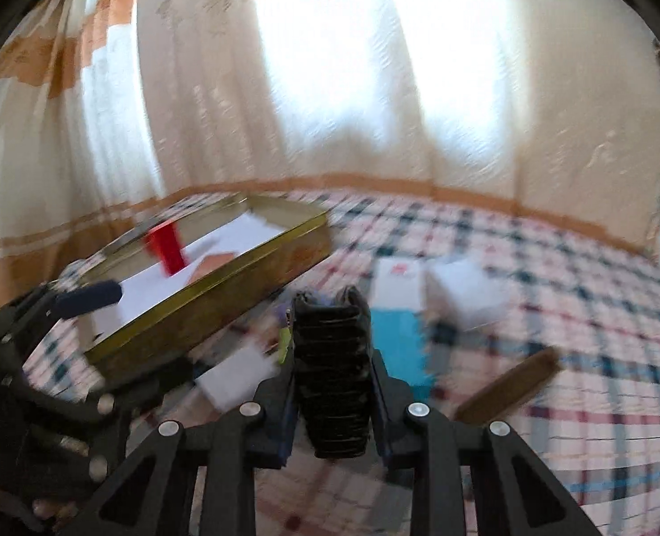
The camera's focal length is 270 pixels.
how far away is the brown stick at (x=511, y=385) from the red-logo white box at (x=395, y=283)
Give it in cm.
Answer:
roughly 11.9 cm
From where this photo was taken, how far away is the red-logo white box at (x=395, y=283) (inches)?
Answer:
roughly 8.4 in
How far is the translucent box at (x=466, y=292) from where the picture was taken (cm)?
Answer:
roughly 20.3 cm
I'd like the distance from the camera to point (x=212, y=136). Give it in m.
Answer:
roughly 0.550 m
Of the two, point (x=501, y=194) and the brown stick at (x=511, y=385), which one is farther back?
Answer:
point (x=501, y=194)
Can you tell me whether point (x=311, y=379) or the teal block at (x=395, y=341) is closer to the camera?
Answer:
point (x=311, y=379)
